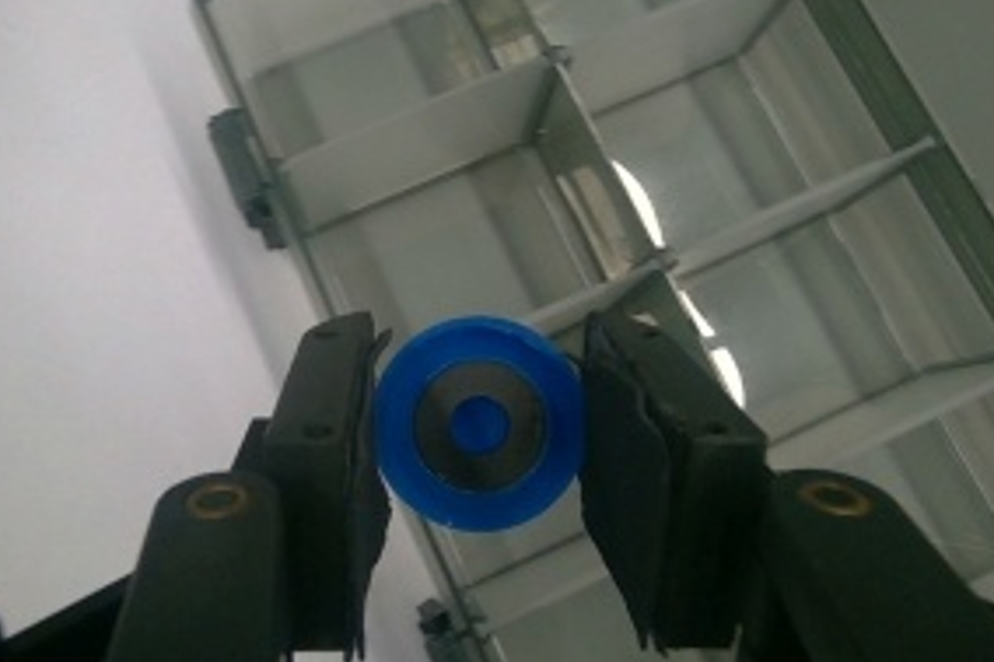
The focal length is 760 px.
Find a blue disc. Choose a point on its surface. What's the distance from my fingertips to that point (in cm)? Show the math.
Where the fingertips would meet: pixel (471, 370), depth ≈ 11.2 cm
Blue disc: pixel (477, 390), depth ≈ 9.3 cm
Forward = object depth - fingertip depth = 9.3 - 11.2 = -1.9 cm
Right of the fingertips ≈ -0.1 cm
Down from the fingertips ≈ 0.1 cm
Total distance = √(forward² + right² + down²) = √((-1.9)² + (-0.1)² + 0.1²) = 1.9 cm
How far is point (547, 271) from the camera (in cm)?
19.3
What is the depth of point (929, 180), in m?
0.163
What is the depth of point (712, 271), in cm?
19.4
